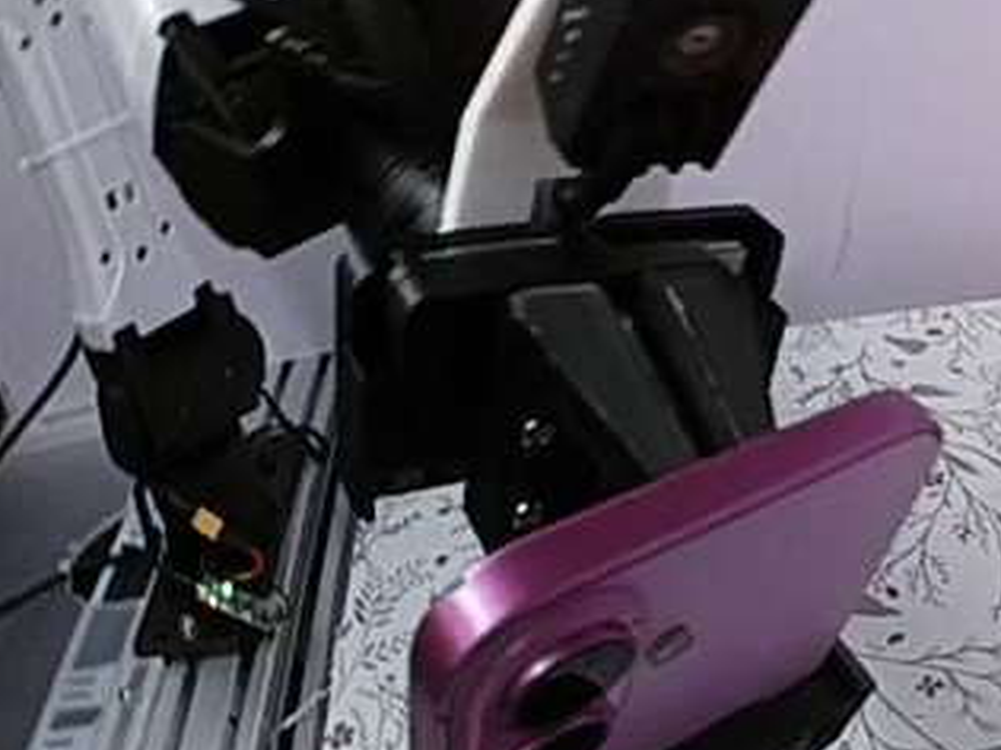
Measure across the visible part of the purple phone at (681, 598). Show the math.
True size ≈ 7.0 cm
Endpoints: (410, 747), (934, 460)
Apparent size = √((934 − 410)² + (747 − 460)²) = 597 px
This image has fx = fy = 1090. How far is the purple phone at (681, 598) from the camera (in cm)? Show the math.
Distance from the camera = focal length × true size ÷ apparent size = 1090 × 7.0 ÷ 597 = 12.8 cm
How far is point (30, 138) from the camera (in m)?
0.42
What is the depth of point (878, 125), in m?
0.73
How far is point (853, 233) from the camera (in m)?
0.77
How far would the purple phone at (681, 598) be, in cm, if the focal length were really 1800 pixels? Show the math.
Distance from the camera = focal length × true size ÷ apparent size = 1800 × 7.0 ÷ 597 = 21.1 cm
